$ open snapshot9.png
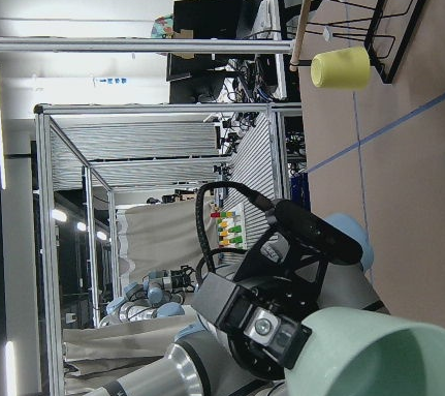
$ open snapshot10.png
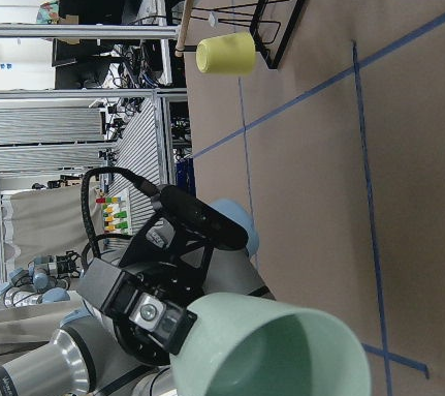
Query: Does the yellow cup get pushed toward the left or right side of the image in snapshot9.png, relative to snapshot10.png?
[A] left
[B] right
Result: B
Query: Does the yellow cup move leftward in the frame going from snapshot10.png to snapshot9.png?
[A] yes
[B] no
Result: B
